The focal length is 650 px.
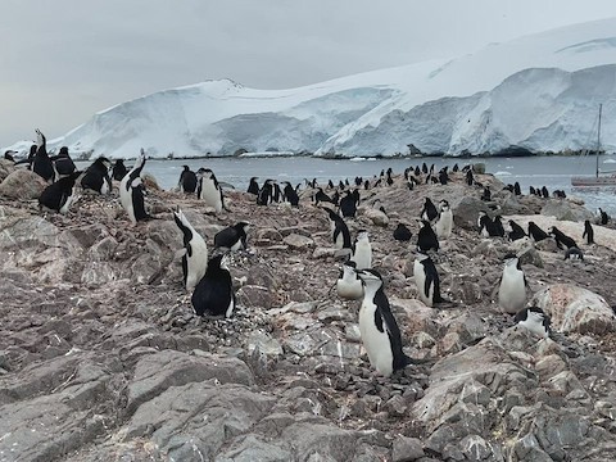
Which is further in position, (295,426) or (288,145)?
(288,145)

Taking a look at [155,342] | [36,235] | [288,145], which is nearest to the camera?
[155,342]

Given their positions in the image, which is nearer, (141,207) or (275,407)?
(275,407)

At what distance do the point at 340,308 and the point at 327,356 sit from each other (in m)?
0.79

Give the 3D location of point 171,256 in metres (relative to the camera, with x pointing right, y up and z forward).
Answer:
(-1.57, -0.29, 7.46)

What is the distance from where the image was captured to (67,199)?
8316 millimetres

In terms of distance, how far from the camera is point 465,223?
1677 cm

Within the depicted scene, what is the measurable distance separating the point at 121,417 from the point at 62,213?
499 centimetres

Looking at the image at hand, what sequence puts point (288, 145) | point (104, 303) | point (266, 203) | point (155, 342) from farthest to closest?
point (288, 145)
point (266, 203)
point (104, 303)
point (155, 342)

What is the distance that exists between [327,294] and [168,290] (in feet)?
5.40

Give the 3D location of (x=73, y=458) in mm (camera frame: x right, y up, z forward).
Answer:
(-1261, -1227, 3509)

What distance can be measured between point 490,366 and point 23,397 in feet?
10.2

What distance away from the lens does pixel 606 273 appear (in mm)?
11122

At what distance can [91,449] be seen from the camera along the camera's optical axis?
3.58 meters

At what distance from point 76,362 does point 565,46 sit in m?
55.9

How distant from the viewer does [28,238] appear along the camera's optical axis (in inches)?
293

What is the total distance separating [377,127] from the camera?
2159 inches

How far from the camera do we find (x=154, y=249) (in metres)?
7.44

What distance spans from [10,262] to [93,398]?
12.2 ft

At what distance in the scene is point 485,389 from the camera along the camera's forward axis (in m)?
4.19

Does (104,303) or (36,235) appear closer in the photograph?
(104,303)

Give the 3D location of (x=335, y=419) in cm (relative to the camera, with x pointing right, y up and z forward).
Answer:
(18, -122, 420)

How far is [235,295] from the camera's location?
6.30 m
